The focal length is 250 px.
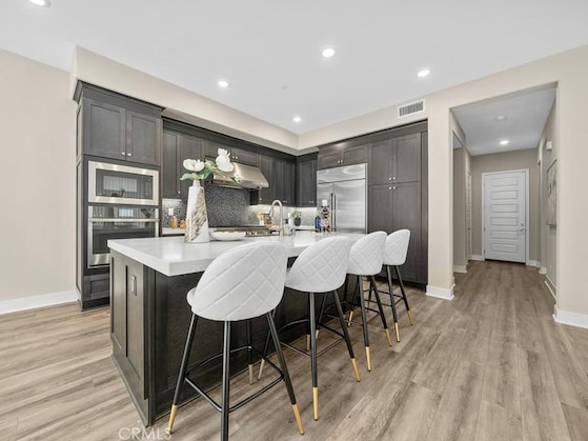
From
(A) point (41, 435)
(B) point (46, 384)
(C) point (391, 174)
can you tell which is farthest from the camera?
(C) point (391, 174)

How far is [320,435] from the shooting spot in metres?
1.31

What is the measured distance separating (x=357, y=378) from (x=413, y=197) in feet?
10.1

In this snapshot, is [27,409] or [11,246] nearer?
[27,409]

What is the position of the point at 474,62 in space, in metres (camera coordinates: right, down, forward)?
(2.09, -1.84, 3.10)

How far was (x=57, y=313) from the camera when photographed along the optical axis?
271 centimetres

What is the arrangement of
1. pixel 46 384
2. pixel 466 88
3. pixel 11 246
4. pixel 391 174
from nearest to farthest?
1. pixel 46 384
2. pixel 11 246
3. pixel 466 88
4. pixel 391 174

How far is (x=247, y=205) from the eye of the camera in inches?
205

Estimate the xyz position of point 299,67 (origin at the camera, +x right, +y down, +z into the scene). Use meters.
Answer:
(0.05, -1.88, 3.10)

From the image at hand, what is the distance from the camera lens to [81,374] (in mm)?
1678

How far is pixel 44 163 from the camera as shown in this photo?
289 cm

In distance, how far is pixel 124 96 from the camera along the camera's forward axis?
2983mm

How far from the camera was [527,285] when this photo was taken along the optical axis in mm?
4482

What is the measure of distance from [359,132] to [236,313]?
4307mm

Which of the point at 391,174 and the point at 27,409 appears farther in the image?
the point at 391,174

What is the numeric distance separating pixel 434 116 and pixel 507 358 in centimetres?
312

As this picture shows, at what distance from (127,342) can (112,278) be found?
1.86 feet

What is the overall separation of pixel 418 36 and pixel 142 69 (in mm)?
3192

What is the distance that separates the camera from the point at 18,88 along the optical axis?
2730 mm

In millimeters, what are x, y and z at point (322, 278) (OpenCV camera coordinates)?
(161, 345, 1522)

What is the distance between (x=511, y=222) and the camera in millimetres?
6687

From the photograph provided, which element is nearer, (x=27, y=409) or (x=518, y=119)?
(x=27, y=409)

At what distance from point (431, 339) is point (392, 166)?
2.74 meters
